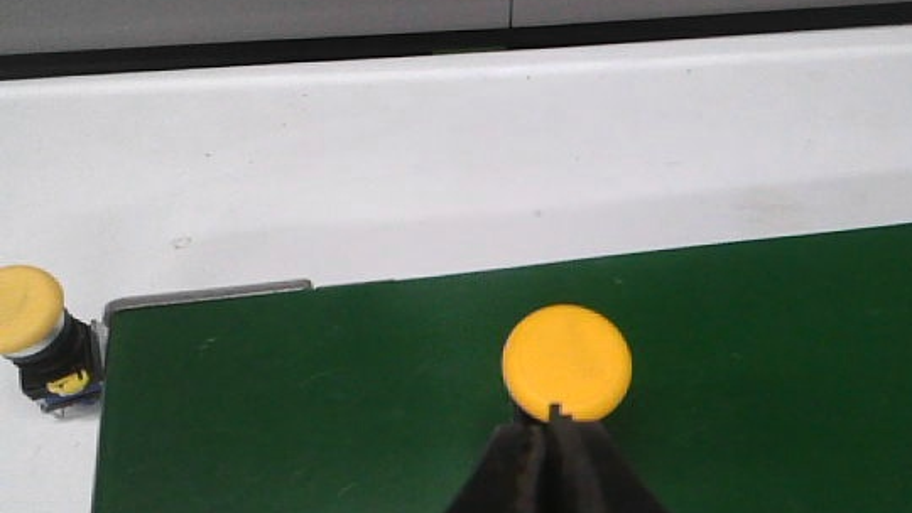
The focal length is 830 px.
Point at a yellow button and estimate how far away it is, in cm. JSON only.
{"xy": [564, 355], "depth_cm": 24.1}
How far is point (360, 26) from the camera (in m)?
0.476
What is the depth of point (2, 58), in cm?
45.6
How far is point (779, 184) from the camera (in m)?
0.457
